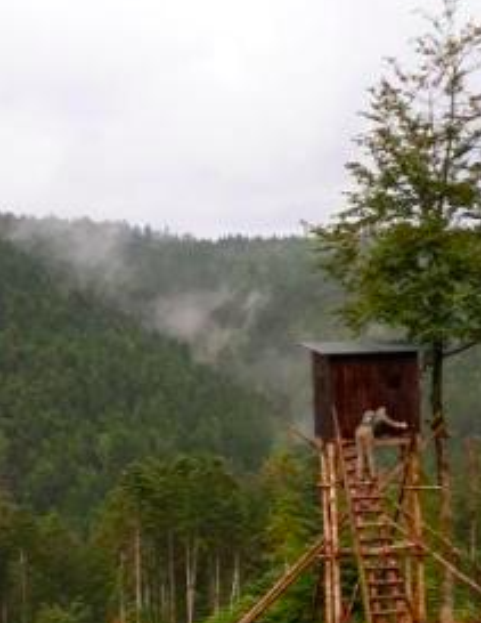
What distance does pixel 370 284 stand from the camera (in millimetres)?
19652

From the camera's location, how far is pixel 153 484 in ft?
234

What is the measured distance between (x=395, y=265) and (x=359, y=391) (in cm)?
246

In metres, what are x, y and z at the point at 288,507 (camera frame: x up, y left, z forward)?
(-10.66, -2.60, 56.18)

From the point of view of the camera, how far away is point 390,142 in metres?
20.1

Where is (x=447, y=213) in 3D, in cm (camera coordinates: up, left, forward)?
(186, -396, 1993)

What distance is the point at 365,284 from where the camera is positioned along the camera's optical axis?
1972cm

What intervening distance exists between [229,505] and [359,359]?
57.1 m

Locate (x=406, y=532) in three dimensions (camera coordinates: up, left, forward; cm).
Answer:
(-386, -291, 1786)

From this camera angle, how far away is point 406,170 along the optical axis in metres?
19.8

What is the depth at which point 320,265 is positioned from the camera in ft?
64.4

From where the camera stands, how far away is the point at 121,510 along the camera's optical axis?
2936 inches

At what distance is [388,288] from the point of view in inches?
771

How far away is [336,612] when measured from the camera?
50.8 ft

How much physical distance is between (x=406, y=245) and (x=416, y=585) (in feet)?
20.6
